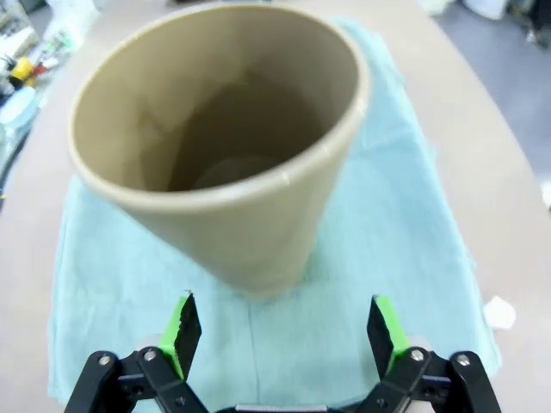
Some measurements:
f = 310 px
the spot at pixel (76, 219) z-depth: 23 cm
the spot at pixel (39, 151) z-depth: 30 cm
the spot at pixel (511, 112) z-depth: 145 cm
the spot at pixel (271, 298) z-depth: 20 cm
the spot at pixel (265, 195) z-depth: 6 cm
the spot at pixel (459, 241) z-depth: 20 cm
